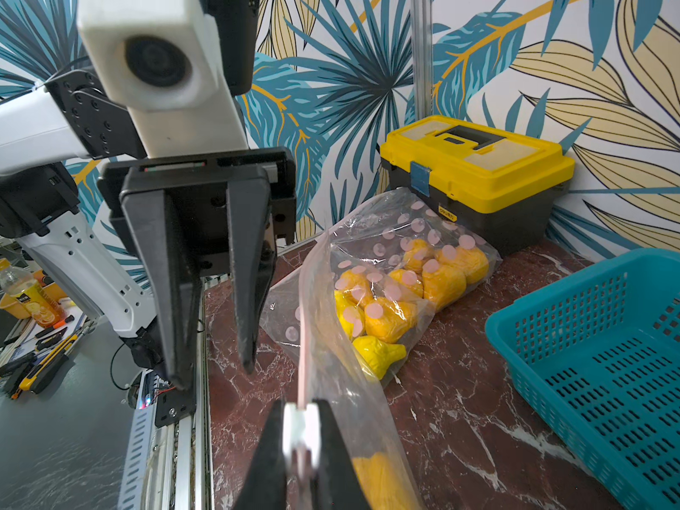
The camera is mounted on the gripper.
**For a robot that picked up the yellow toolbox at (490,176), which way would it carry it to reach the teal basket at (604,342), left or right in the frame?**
Right.

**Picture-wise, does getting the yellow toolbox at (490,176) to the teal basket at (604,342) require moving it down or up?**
Down.

